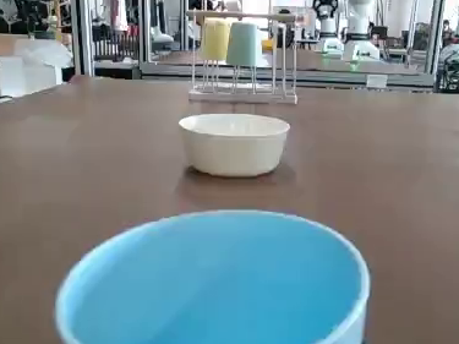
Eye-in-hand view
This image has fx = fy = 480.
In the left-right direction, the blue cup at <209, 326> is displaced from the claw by 0.7 cm left.
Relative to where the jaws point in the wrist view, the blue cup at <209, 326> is 0.8 cm up.
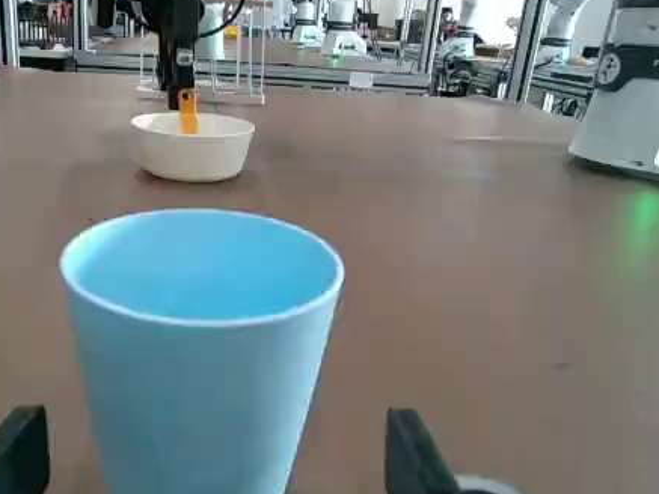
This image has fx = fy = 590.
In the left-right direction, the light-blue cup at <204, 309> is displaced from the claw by 0.9 cm left.
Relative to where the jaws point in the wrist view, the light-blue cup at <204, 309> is 1.7 cm up.
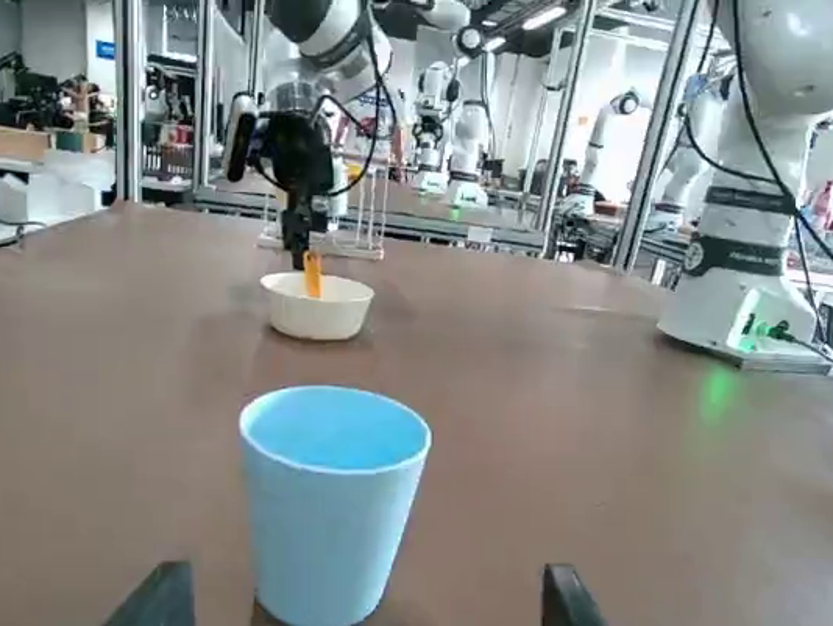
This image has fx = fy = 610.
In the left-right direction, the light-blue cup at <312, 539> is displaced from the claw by 2.7 cm left.
